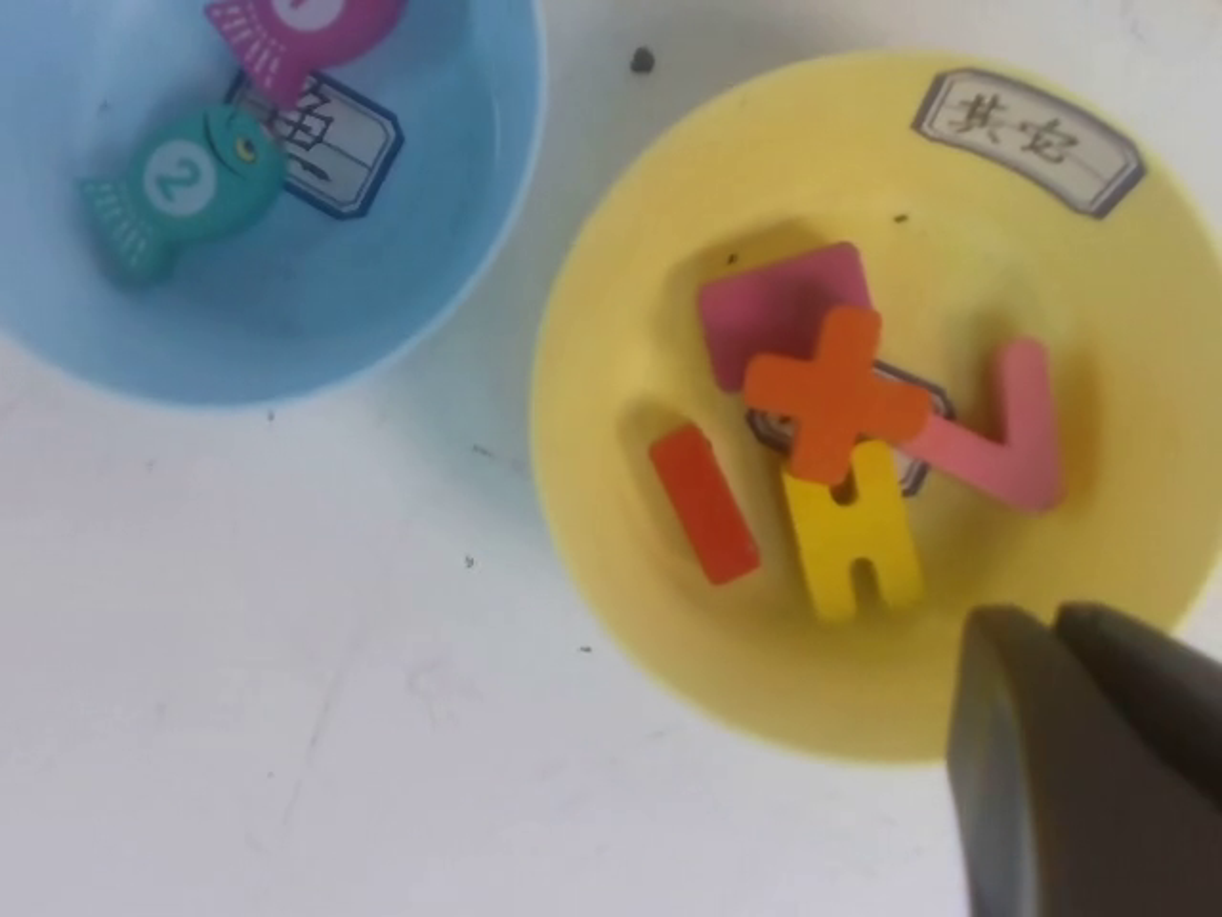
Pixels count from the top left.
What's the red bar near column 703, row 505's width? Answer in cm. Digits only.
1.2

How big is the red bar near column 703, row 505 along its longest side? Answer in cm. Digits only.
3.3

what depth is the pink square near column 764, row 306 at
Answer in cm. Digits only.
23.1

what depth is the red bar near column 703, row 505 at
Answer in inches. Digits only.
9.5

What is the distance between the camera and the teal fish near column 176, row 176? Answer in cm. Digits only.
24.2

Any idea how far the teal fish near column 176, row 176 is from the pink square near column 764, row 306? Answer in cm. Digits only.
12.5

